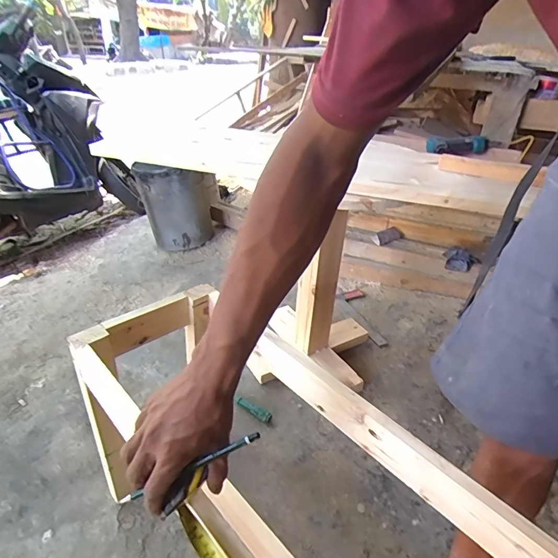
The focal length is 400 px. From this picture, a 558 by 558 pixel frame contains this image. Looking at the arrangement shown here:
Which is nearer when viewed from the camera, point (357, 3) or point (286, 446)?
point (357, 3)

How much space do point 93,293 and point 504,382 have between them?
1.516m

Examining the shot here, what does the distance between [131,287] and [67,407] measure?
62.7 centimetres

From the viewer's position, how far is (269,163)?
36.9 cm

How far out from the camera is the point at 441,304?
1.514 m

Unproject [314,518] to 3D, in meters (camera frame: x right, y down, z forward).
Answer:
(0.072, 0.491, 0.827)

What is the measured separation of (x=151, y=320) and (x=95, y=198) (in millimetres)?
1967

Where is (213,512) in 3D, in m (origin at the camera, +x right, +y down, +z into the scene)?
(-0.069, 0.246, 0.426)

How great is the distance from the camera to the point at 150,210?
1.738 m

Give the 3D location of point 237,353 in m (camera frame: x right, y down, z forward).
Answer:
(-0.039, 0.072, 0.388)

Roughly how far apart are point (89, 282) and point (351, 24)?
168.0cm

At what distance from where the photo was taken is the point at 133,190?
106.18 inches

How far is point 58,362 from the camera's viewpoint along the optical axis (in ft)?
4.159

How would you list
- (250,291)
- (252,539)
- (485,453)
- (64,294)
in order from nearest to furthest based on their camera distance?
(250,291) < (485,453) < (252,539) < (64,294)

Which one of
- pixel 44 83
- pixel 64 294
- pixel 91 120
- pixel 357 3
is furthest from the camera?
pixel 91 120

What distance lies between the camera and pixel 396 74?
0.278 meters

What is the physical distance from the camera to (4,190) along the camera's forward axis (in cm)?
182.5

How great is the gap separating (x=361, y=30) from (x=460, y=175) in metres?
0.643

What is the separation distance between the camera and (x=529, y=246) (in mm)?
463

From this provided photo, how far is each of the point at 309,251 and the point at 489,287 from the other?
0.294 metres

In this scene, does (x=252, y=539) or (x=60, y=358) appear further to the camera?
(x=60, y=358)

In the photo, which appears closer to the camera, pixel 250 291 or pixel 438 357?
pixel 250 291

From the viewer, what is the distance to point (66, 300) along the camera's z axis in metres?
1.586
